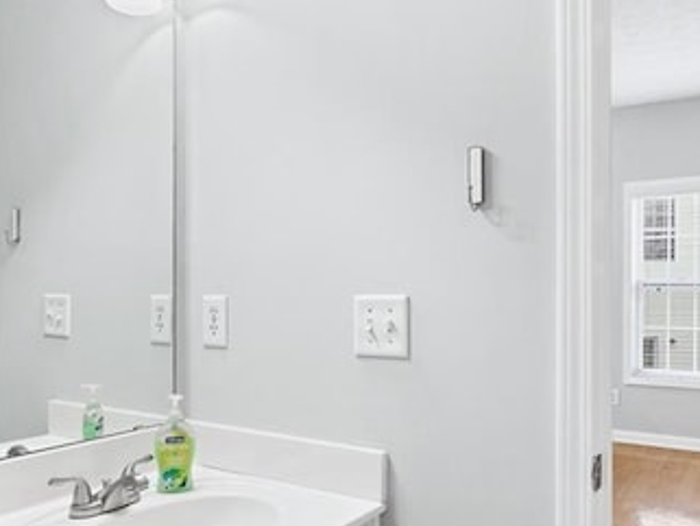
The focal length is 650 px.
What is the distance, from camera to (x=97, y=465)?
138cm

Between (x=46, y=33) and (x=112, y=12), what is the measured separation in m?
0.18

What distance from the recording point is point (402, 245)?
4.30 feet

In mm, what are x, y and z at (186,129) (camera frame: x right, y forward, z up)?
(-404, 1641, 321)

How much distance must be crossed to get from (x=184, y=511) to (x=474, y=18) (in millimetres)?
1115

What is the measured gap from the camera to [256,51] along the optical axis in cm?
154

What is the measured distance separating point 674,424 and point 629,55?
2767mm

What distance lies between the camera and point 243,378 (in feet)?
4.92

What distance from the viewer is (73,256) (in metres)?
1.45

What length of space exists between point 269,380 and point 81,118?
730 mm

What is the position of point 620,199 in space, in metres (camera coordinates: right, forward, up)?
(2.14, 5.29, 0.48)

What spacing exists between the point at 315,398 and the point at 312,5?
85 centimetres

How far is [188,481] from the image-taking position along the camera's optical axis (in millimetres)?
1358

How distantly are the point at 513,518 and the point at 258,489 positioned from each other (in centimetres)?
53

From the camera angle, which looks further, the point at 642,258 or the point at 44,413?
the point at 642,258

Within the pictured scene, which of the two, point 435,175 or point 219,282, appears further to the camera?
point 219,282

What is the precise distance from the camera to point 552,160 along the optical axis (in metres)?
1.17

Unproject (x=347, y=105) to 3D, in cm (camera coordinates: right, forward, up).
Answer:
(-1, 140, 32)

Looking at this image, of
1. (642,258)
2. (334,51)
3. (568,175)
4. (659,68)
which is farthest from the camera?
(642,258)

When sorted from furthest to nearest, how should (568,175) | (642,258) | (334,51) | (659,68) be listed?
(642,258) → (659,68) → (334,51) → (568,175)

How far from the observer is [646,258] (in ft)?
17.1

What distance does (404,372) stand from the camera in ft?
4.22
